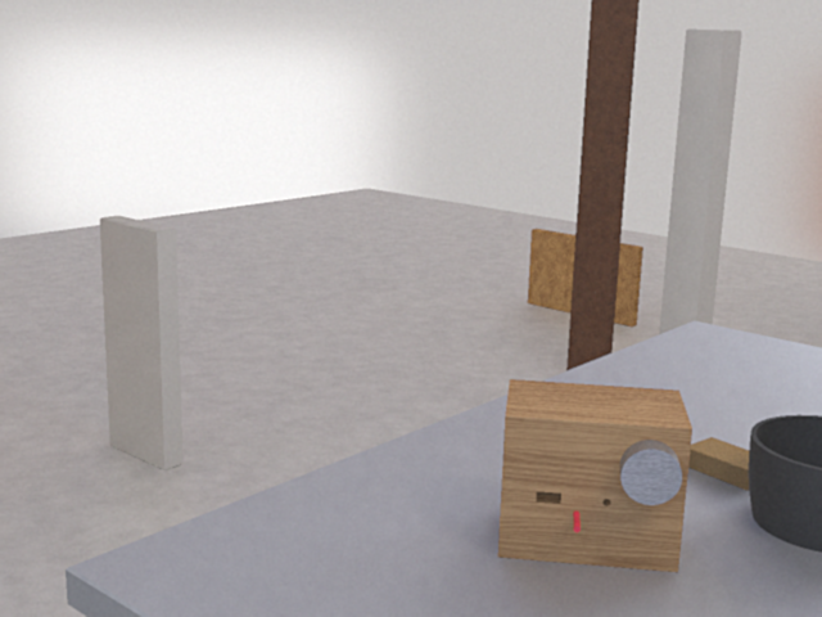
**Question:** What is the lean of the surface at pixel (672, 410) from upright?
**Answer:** 90 deg

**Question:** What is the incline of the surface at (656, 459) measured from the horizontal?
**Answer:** 90 deg

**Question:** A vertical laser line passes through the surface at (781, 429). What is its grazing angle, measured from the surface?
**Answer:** 1 deg

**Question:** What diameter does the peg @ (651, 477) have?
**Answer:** 0.040 m

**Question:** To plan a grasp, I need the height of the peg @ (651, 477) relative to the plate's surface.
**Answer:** 0.017 m

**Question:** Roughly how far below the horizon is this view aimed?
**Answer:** 15 deg

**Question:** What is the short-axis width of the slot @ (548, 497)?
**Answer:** 0.008 m

